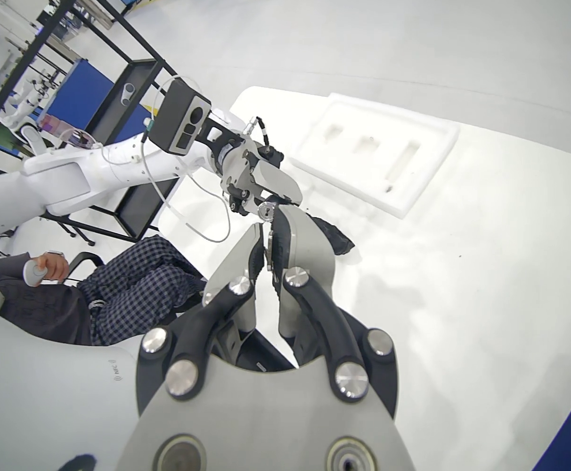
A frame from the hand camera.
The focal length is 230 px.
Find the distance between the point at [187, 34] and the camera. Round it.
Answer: Around 239 centimeters.
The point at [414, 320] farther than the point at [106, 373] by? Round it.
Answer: My estimate is 10 centimeters.
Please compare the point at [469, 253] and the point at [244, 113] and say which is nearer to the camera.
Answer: Closer: the point at [469, 253]
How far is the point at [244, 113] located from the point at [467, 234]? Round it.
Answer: Somewhere around 70 centimeters.
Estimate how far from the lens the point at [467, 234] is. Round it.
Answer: Around 41 centimeters.
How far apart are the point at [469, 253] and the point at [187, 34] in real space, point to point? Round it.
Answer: Close to 348 centimeters.
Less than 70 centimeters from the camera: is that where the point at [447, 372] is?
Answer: Yep
